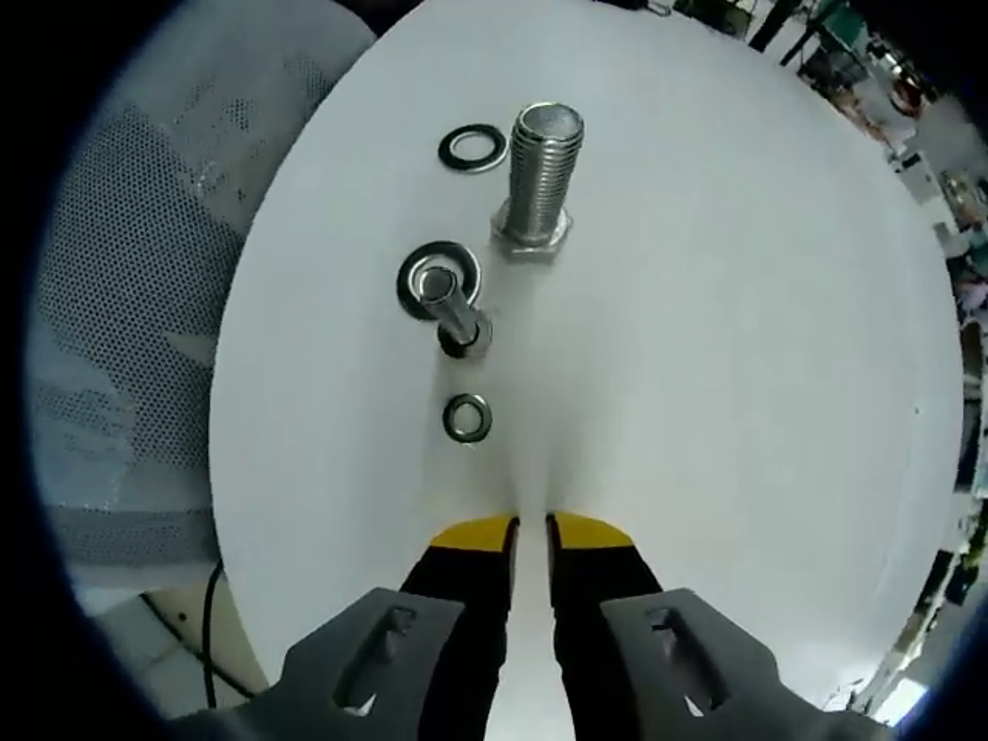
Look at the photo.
Query: First claim: the small washer located at (468, 419) is closer to the camera than the thin stud. Second claim: the thin stud is closer to the camera than the small washer located at (468, 419). Which should be accepted, the second claim or the first claim?
Result: The second claim.
Query: A time-of-flight sensor at the camera times light round trips. Which gives the shorter round trip: the thin stud or the small washer located at (468, 419)?
Result: The thin stud.
